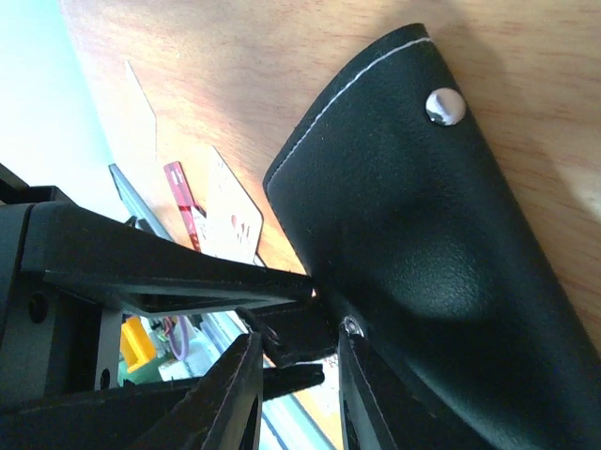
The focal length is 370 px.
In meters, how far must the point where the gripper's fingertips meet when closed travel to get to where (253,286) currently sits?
0.024

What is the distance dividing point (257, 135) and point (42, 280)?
0.282 feet

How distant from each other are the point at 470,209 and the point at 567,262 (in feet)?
0.068

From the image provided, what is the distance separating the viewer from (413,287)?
0.243 feet

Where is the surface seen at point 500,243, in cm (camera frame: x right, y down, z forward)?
(3.3, 0.3, 5.9)

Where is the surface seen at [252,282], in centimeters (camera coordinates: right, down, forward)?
(-1.3, 1.8, 10.7)

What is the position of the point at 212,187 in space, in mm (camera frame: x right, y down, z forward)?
(-49, -20, 214)

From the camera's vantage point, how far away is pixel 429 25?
0.068m

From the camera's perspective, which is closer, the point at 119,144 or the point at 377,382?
the point at 377,382

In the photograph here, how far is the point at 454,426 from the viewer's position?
7.9cm

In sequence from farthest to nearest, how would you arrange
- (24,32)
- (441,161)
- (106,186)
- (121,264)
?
(106,186)
(24,32)
(121,264)
(441,161)

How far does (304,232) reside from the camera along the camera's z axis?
105 mm

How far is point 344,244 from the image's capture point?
0.089m

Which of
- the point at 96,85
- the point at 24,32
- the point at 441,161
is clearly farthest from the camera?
the point at 24,32

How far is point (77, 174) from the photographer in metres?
0.664

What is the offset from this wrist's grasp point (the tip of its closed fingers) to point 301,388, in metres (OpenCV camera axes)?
(0.001, 0.013, 0.008)

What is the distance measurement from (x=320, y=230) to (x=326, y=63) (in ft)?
0.143

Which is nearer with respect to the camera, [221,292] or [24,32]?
[221,292]

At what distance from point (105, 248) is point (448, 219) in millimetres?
82

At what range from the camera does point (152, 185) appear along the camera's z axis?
0.387 metres

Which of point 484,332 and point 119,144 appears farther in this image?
point 119,144

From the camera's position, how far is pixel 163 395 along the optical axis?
0.285 feet

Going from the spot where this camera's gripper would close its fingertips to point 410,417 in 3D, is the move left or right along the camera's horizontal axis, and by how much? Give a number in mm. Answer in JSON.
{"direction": "right", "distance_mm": 17}

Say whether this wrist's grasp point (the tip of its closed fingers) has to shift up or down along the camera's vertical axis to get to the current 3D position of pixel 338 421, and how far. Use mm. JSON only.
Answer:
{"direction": "down", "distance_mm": 68}

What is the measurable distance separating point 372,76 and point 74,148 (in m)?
0.711

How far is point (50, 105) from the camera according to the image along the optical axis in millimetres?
593

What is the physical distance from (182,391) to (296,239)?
5.1 cm
